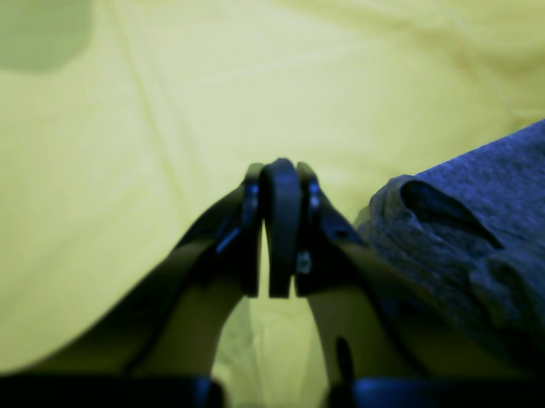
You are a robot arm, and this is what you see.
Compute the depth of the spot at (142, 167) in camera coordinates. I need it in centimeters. I'd say 22.8 cm.
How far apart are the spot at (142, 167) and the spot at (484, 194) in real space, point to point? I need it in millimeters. About 231 mm, straight-line.
